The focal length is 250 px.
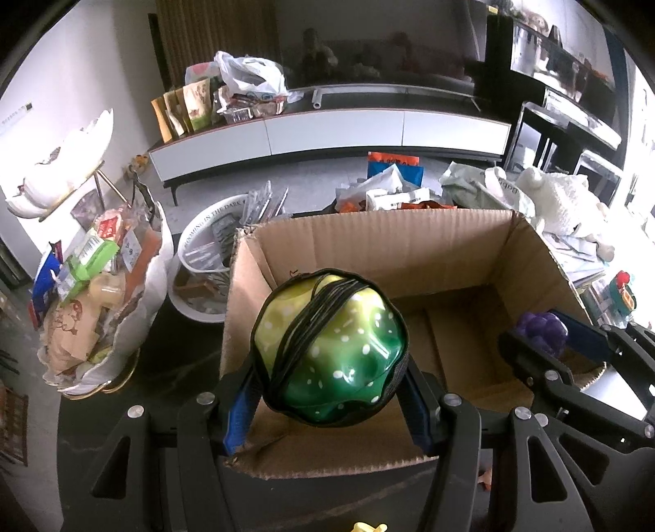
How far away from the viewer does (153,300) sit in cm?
20.5

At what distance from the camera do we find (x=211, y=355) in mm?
272

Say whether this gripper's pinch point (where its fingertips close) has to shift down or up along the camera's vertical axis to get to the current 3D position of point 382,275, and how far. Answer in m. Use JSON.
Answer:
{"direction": "up", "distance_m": 0.042}

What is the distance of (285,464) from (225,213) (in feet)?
1.127

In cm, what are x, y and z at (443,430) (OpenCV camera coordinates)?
(3.6, 4.6, 6.3)

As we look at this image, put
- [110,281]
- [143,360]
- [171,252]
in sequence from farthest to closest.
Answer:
[143,360]
[171,252]
[110,281]

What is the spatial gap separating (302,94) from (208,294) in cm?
129.9

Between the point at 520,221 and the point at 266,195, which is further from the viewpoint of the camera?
the point at 266,195

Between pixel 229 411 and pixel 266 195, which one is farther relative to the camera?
pixel 266 195

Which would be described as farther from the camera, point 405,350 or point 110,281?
point 110,281

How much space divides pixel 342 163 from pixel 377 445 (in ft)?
4.716

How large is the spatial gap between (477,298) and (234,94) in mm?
1344

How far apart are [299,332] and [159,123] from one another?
4.681 feet

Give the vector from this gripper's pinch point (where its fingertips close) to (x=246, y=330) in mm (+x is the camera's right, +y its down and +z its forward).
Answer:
(-47, -8, 10)

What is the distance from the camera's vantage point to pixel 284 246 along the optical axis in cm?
17.1

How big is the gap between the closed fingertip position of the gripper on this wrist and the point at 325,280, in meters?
0.055

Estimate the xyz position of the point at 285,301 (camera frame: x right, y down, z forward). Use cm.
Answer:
(-1.5, 0.6, 8.7)

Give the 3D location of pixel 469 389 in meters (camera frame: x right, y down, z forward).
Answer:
(0.143, 0.106, 0.211)

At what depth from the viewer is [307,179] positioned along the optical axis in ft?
4.072

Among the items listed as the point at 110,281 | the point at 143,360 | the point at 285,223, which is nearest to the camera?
the point at 285,223

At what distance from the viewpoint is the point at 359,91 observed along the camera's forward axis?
1.102 meters

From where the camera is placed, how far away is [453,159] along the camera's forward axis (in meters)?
1.183

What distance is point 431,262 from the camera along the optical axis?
0.610ft

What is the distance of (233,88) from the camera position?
87.0cm

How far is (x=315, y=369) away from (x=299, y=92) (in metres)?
1.439

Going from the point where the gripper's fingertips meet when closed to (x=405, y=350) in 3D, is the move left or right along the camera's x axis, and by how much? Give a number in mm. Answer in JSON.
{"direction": "right", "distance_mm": 27}

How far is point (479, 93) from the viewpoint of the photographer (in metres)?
0.988
